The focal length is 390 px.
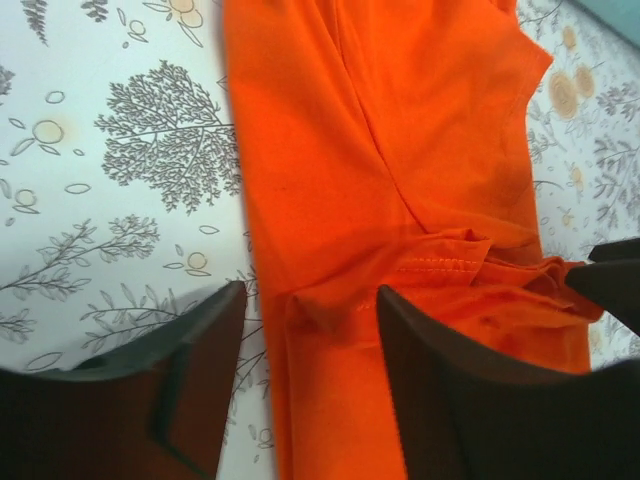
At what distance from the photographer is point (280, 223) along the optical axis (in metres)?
0.18

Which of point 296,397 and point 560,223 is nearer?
point 296,397

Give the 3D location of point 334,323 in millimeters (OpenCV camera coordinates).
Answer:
(10, 34, 170)

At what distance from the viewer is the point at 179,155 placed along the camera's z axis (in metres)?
0.17

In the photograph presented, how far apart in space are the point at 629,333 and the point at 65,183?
1.388ft

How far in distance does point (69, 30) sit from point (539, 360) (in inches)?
11.63

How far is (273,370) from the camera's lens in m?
0.17

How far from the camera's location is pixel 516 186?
25.0cm

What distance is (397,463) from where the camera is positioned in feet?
0.62

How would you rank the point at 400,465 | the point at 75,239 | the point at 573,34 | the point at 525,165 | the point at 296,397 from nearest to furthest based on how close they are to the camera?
the point at 75,239, the point at 296,397, the point at 400,465, the point at 525,165, the point at 573,34

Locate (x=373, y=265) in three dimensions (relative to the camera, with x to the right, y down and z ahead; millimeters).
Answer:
(28, 10, 182)

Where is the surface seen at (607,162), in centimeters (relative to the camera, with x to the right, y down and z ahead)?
(25.9, -7.1, 34.0)

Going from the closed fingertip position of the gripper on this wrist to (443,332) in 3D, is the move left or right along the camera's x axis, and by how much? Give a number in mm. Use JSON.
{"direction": "right", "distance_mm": 33}

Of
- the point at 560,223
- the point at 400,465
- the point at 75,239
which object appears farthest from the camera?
the point at 560,223

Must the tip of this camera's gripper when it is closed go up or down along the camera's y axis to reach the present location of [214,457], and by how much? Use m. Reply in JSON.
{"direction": "down", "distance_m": 0.041}

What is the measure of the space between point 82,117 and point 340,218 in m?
0.12

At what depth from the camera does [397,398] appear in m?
0.11

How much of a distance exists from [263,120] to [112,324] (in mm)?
106

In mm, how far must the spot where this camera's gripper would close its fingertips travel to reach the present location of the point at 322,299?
24

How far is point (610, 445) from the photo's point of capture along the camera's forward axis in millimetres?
37

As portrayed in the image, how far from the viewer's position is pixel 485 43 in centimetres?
23.5

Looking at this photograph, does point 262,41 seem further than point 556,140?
No

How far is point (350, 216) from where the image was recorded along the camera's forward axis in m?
0.19

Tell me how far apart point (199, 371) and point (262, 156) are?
0.11m

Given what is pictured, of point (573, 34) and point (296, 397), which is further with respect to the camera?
point (573, 34)

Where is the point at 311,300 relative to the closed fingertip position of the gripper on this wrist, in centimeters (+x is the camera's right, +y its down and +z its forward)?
(0.1, 0.7, 2.2)

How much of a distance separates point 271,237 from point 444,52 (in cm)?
15.3
